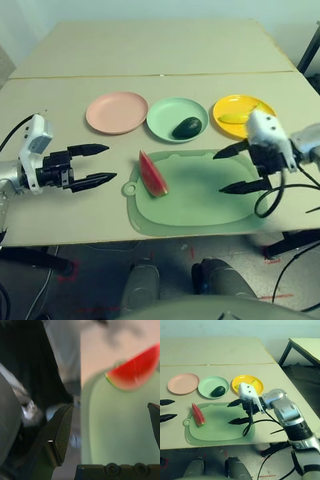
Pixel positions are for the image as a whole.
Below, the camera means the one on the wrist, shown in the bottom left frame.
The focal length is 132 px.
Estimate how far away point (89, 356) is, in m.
0.376
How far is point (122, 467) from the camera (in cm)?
6.4
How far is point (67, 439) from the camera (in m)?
0.105
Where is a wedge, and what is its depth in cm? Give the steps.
Location: (136, 367)
Endpoints: (113, 384), (159, 357)
Span in pixels = sqrt((159 - 113)^2 + (384 - 357)^2) = 53 px
Actual span: about 10.8 cm
Depth = focal length * actual span / span in pixels = 132 * 10.8 / 53 = 26.9 cm
